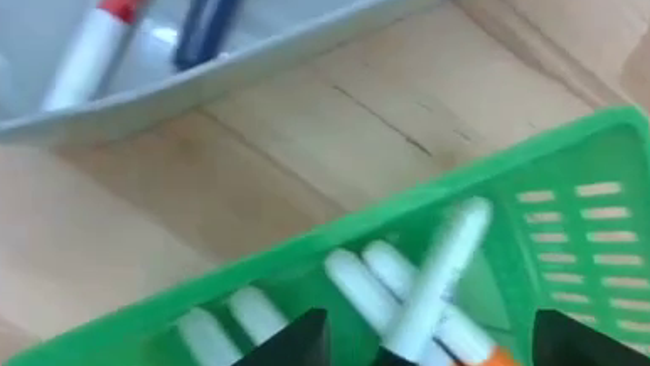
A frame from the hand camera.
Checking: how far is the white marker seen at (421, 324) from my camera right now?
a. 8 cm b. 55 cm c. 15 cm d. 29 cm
c
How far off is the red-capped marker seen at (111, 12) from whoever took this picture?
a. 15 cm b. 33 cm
a
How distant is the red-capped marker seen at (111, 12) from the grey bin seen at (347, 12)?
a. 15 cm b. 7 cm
b
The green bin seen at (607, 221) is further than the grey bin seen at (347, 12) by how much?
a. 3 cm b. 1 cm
a
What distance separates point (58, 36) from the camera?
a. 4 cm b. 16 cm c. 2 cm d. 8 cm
b
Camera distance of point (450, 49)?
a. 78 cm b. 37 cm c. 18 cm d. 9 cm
c
